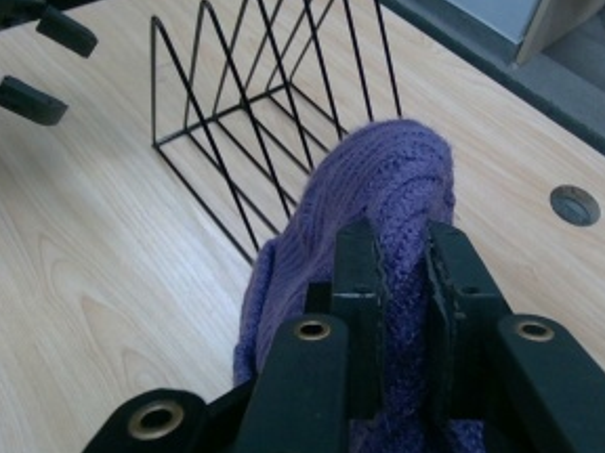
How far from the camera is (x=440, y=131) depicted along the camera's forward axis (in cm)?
45.9

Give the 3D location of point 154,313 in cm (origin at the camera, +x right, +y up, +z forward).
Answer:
(-10.7, -6.4, 35.0)

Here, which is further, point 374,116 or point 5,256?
point 374,116

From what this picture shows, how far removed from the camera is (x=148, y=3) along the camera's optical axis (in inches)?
22.68

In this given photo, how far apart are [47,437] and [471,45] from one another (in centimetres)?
159.4

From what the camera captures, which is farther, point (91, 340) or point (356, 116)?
point (356, 116)

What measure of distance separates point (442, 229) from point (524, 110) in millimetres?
455

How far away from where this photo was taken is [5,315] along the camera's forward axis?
0.350 metres

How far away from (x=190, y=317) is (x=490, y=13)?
1.484 meters

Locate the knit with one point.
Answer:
[366,187]

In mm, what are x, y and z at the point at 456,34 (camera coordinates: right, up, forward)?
(536, 668, 1529)

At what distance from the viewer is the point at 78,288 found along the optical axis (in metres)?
0.362

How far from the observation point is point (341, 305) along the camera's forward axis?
0.076 metres

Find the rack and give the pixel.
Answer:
[261, 112]

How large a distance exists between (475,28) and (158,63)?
4.315 ft

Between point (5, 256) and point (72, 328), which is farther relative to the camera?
point (5, 256)

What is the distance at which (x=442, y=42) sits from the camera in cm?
152.1

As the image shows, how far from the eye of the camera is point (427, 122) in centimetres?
46.6

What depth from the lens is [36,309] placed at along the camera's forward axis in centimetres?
35.3
